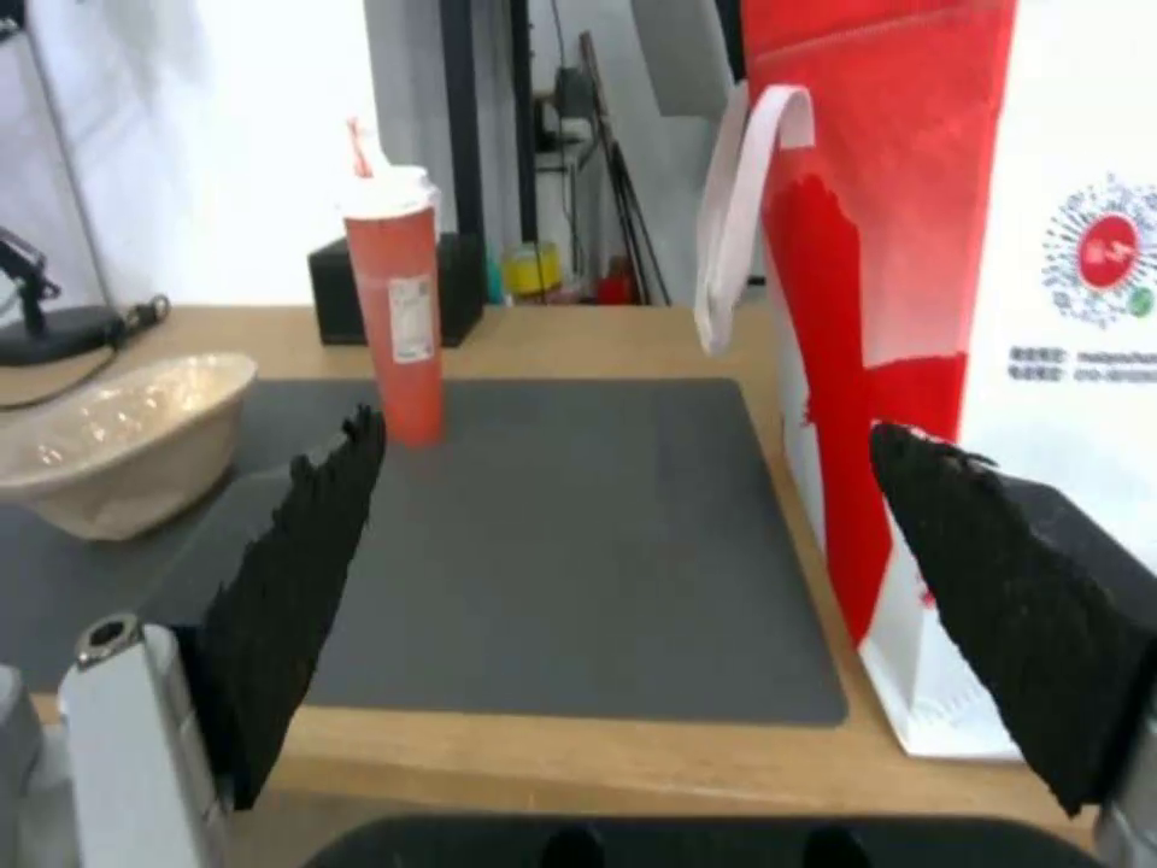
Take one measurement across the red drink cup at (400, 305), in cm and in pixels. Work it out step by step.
True size: about 6.7 cm
Edges: (360, 307), (438, 305)
Apparent size = sqrt((438 - 360)^2 + (307 - 305)^2) = 78 px
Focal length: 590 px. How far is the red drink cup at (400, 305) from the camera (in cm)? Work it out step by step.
Depth = focal length * true size / apparent size = 590 * 6.7 / 78 = 50.7 cm
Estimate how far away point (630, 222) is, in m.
2.874
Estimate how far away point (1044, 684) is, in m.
0.084
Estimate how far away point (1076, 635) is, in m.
0.078
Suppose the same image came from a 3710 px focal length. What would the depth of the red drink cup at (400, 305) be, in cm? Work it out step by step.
Depth = focal length * true size / apparent size = 3710 * 6.7 / 78 = 318.7 cm
